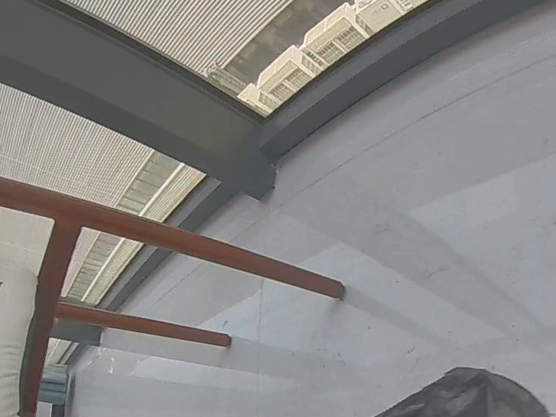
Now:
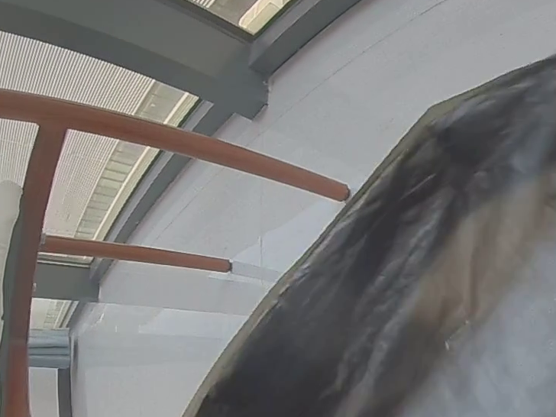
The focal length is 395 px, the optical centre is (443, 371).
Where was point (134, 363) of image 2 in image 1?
[129, 412]
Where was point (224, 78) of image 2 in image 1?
[233, 158]
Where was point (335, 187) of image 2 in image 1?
[330, 284]
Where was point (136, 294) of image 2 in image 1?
[137, 344]
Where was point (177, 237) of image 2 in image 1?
[183, 297]
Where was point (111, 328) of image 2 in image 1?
[108, 369]
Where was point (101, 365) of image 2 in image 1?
[97, 407]
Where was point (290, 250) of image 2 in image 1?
[286, 335]
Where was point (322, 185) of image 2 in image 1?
[318, 282]
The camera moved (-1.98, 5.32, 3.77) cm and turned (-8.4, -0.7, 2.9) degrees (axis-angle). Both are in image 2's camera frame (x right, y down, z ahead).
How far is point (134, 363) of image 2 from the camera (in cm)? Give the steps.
In image 1: (129, 412)
Lens distortion: too large to triangulate
Estimated depth ~ 107.8 cm
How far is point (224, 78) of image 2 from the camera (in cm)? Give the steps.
In image 1: (233, 158)
Lens distortion: too large to triangulate
Estimated depth ~ 59.3 cm
